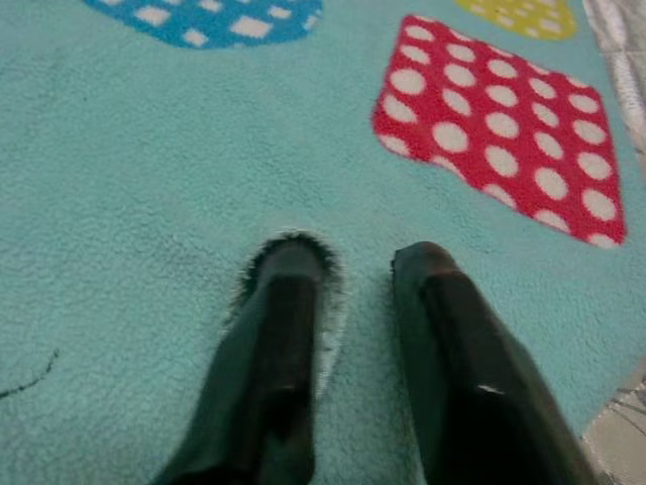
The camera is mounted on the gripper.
<question>Which is farther from the spot the photo was taken from, point <202, 403> or point <185, 288>?</question>
<answer>point <185, 288></answer>
<question>Check if point <368, 236> is closer to camera than point <51, 464>. True or false?</question>
<answer>false</answer>
<question>Which of point <539, 126> and point <183, 267> is at the front, depth-wise?</question>
<answer>point <183, 267></answer>
<question>How far is point <368, 236> to point <185, 288>? (in inches)</question>
<answer>2</answer>
<question>Compute the depth of point <108, 304> in camera coordinates. (in inches)</question>
<answer>4</answer>
<question>Measure the straight-line distance from point <108, 304> to point <202, 403>. (in inches)</question>
<answer>2</answer>
